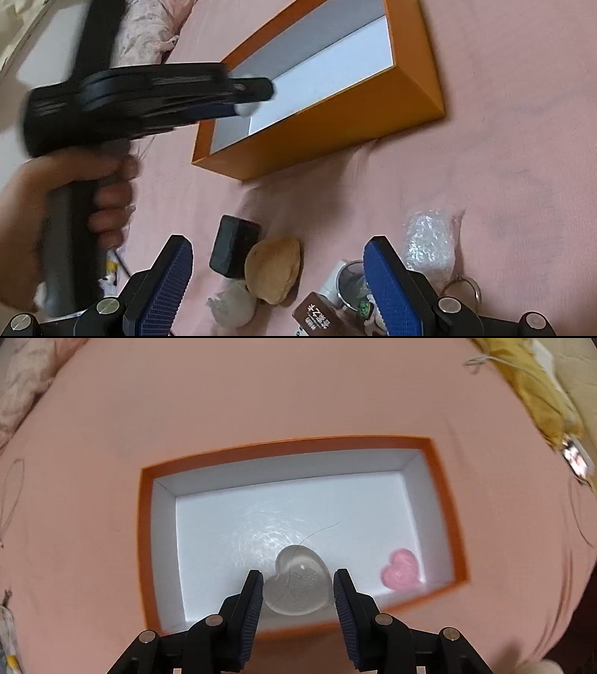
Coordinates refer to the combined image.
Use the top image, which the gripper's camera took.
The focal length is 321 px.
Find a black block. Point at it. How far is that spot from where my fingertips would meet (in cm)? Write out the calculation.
Where the fingertips would meet: at (278, 247), depth: about 12.9 cm
Black block: at (234, 246), depth: about 28.9 cm
Ahead = object depth - fingertip depth = 28.9 - 12.9 = 16.0 cm
Right of the fingertips: about -4.0 cm
Down from the fingertips: about 4.4 cm
Total distance = sqrt(ahead^2 + right^2 + down^2) = sqrt(16.0^2 + (-4.0)^2 + 4.4^2) = 17.1 cm
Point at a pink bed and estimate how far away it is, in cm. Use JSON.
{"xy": [538, 72], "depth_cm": 13.8}
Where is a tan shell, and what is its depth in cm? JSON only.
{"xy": [274, 267], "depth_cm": 23.6}
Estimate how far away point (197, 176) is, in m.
0.461
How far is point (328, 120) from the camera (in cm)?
21.6
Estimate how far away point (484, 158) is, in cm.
15.7
